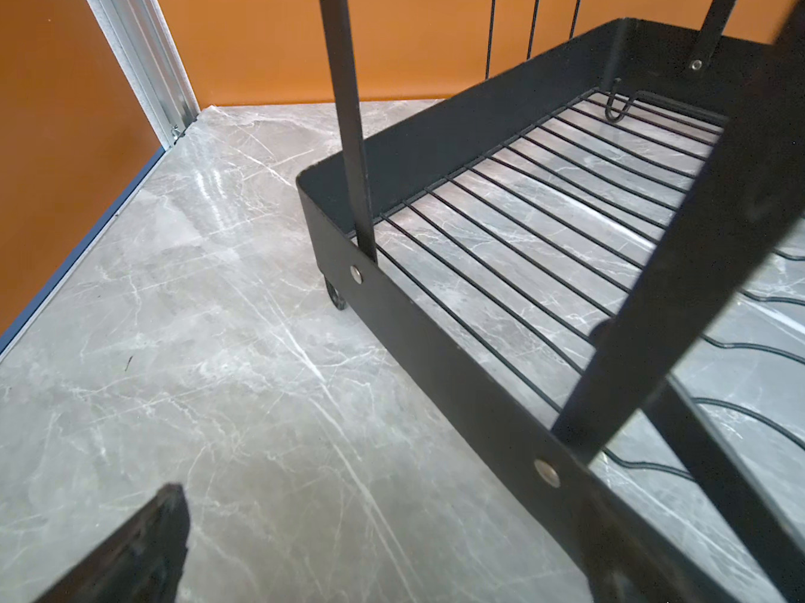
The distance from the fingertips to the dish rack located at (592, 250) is 19.8 centimeters.
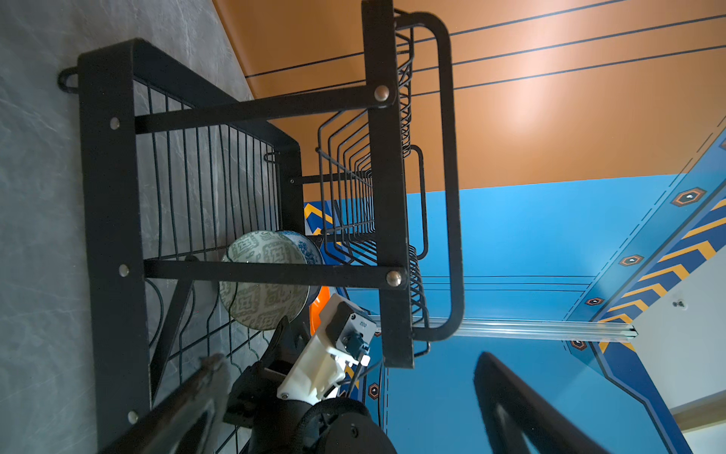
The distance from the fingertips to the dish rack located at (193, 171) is 30.2 centimeters.
